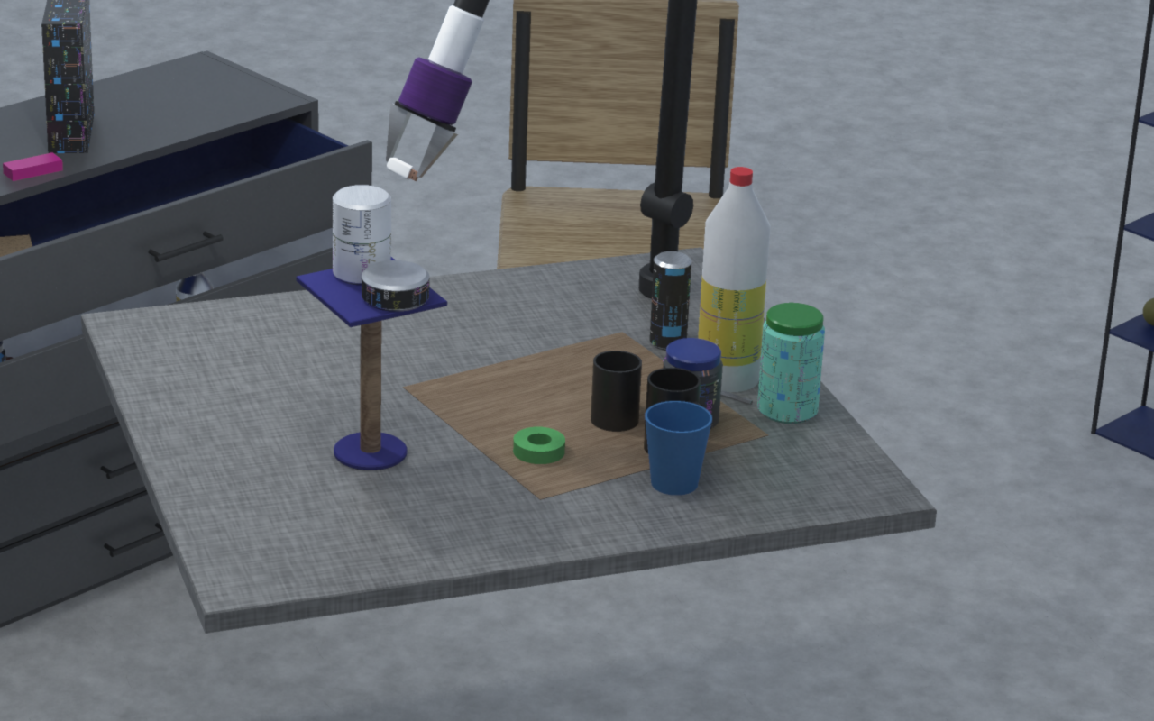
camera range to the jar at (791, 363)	372 cm.
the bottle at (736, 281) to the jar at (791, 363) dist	14 cm.
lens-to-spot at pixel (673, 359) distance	369 cm.
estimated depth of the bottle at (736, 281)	377 cm.
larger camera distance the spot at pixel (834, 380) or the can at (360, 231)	The spot at pixel (834, 380).
